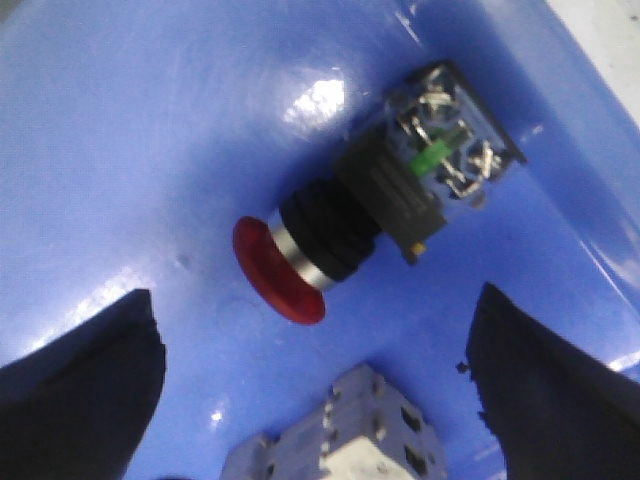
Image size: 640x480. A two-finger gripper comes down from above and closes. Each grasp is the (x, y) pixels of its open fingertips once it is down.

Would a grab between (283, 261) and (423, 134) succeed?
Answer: No

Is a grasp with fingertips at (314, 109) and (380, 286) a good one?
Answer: Yes

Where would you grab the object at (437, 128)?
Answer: [[311, 123], [435, 269]]

